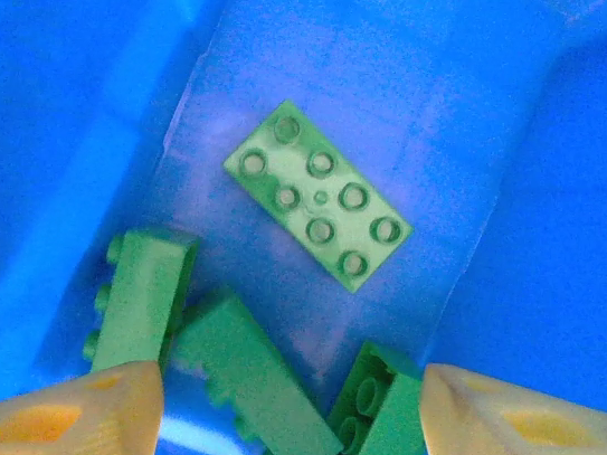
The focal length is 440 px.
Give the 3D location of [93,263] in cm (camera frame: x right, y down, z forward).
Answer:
(-6.3, 1.1, 13.0)

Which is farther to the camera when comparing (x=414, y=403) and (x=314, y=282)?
(x=314, y=282)

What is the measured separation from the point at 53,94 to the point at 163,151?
87 mm

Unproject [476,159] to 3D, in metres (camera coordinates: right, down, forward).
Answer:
(0.068, -0.027, 0.175)

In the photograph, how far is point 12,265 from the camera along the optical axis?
81mm

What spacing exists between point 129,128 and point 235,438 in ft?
0.407

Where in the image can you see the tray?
(512,103)

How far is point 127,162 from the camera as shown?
4.93 inches

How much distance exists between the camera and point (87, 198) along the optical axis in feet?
0.346

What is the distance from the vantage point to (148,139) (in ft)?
0.446

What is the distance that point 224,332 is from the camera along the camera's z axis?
141 mm

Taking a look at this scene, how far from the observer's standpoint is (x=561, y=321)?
12.4cm

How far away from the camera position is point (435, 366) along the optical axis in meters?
0.089

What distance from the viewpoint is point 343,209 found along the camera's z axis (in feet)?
0.494

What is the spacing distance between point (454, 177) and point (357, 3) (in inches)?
2.98

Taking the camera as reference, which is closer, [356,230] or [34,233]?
[34,233]

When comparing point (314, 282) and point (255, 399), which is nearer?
point (255, 399)

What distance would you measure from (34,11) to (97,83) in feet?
0.092
